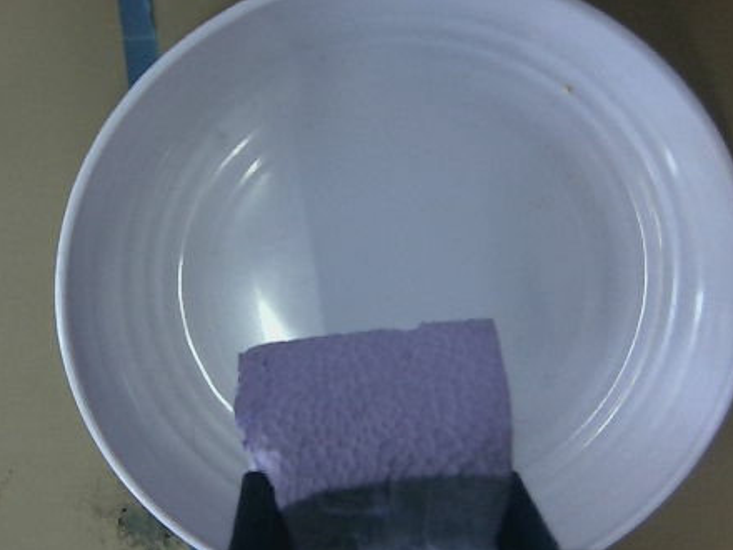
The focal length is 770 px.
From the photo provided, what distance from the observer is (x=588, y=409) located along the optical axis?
25.6 cm

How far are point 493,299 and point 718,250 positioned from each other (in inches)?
2.55

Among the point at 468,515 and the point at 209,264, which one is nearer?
the point at 468,515

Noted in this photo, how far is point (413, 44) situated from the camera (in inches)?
8.30

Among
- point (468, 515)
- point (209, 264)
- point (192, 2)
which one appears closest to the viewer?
point (468, 515)

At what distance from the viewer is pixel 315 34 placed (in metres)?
0.20

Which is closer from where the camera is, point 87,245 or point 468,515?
point 468,515

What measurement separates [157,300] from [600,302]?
0.14 meters

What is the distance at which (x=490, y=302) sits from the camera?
0.24m

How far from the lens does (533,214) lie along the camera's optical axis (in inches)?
9.23

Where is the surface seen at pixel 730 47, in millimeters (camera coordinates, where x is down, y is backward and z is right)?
(-65, -222, 104)

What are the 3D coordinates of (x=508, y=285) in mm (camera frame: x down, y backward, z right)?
(3, -243, 44)

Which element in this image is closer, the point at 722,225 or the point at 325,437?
the point at 325,437

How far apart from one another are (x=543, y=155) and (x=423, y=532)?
4.97 inches

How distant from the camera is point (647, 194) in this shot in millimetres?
227

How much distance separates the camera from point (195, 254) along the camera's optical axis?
23.4cm

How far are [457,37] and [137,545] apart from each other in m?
0.21

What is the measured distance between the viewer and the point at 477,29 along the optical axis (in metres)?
0.20

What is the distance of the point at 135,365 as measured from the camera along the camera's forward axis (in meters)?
0.24

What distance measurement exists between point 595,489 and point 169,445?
5.42 inches

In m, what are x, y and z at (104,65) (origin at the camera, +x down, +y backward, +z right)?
(-0.061, -0.219, -0.077)

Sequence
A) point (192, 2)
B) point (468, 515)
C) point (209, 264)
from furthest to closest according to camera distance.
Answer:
1. point (209, 264)
2. point (192, 2)
3. point (468, 515)

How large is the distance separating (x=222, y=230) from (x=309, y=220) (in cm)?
2.7
